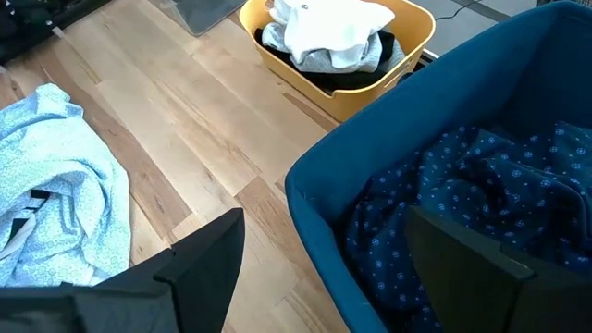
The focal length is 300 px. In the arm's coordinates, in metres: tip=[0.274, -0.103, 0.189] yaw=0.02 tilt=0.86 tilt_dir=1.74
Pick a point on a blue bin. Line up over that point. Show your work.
Blue bin: pixel (370, 139)
Where the gripper would land: (345, 268)
Error right in the picture: about 0.026 m
Error up in the picture: about 0.098 m
Picture right, in the arm's axes = (cos(yaw), sin(yaw)) = (cos(0.02), sin(0.02)) = (1.000, 0.020)
Picture up, in the arm's axes = (-sin(yaw), cos(yaw)) = (-0.020, 1.000)
Move = error right * picture right + error up * picture up = 0.026 * (1.000, 0.020) + 0.098 * (-0.020, 1.000) = (0.024, 0.099) m
Target = tip + move = (0.274, -0.103) + (0.024, 0.099) = (0.298, -0.004) m
Length of the move = sqrt(0.024^2 + 0.099^2) = 0.102 m
Lined up already (within 0.02 m)? 0.102 >= 0.02, so no
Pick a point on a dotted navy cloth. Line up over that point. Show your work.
Dotted navy cloth: pixel (481, 186)
Where the gripper would land: (345, 268)
Error right in the picture: about 0.102 m
Error up in the picture: about 0.056 m
Picture right, in the arm's axes = (cos(yaw), sin(yaw)) = (cos(0.02), sin(0.02)) = (1.000, 0.020)
Picture up, in the arm's axes = (-sin(yaw), cos(yaw)) = (-0.020, 1.000)
Move = error right * picture right + error up * picture up = 0.102 * (1.000, 0.020) + 0.056 * (-0.020, 1.000) = (0.101, 0.058) m
Target = tip + move = (0.274, -0.103) + (0.101, 0.058) = (0.375, -0.045) m
Length of the move = sqrt(0.101^2 + 0.058^2) = 0.116 m
Lined up already (within 0.02 m)? 0.116 >= 0.02, so no
